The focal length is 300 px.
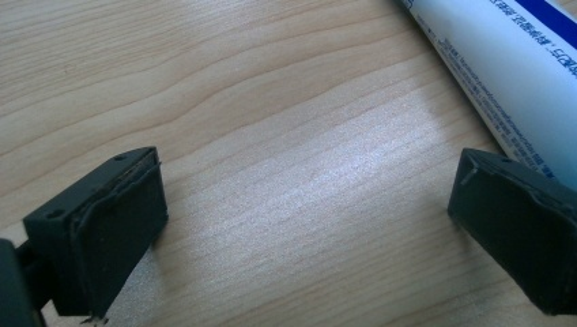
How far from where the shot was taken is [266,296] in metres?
0.090

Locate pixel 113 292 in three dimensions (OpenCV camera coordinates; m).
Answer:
(-0.039, 0.028, 0.065)

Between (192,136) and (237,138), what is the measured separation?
17 mm

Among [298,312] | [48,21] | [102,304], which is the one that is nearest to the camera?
[102,304]

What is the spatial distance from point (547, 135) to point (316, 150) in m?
0.070

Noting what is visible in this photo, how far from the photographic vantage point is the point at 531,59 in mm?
90

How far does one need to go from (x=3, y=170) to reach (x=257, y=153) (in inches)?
3.50

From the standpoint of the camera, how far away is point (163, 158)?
0.106 meters

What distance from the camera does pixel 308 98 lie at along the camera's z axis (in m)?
0.116

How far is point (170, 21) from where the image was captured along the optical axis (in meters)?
0.130

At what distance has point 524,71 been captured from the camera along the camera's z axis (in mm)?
91

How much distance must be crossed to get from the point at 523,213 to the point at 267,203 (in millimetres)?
69

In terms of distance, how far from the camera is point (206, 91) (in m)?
0.117

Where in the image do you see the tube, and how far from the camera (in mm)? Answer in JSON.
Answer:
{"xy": [505, 75], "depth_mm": 95}

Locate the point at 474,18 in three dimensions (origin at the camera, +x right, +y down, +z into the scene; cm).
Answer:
(6.5, -5.1, 10.3)

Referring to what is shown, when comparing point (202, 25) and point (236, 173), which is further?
point (202, 25)

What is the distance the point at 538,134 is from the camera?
88 millimetres

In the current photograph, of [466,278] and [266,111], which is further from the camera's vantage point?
[266,111]
